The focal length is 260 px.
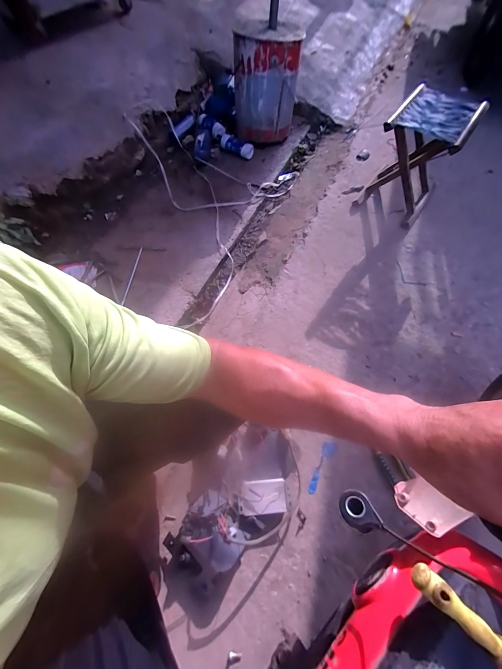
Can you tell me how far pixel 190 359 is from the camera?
0.289 metres

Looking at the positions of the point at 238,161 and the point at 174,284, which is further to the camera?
the point at 238,161

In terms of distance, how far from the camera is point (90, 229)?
41.00 inches

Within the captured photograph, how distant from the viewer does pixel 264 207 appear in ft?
3.680

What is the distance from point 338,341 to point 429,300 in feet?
1.243

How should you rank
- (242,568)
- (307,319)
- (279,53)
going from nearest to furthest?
(242,568)
(307,319)
(279,53)

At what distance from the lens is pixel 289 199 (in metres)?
1.153

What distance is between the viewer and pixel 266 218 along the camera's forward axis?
1.110 metres

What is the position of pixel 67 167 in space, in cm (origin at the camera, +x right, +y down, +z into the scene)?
(-70.0, -63.8, 98.5)

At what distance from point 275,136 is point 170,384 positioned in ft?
4.662

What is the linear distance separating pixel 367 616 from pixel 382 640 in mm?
30

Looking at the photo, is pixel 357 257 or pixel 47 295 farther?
pixel 357 257

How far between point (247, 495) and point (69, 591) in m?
0.343

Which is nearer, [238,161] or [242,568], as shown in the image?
[242,568]

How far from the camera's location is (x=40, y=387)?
0.620ft

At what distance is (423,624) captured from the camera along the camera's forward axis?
0.301 meters

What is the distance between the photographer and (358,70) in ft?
4.982

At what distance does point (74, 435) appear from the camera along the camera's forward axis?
0.231 m

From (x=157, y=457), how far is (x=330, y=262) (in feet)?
2.777

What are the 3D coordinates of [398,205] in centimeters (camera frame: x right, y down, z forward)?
(61.9, -53.9, 108.1)

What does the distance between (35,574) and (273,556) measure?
55.7cm

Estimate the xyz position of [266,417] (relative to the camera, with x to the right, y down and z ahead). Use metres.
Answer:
(0.019, 0.101, 0.312)

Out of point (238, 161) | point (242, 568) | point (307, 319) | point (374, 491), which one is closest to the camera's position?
point (242, 568)
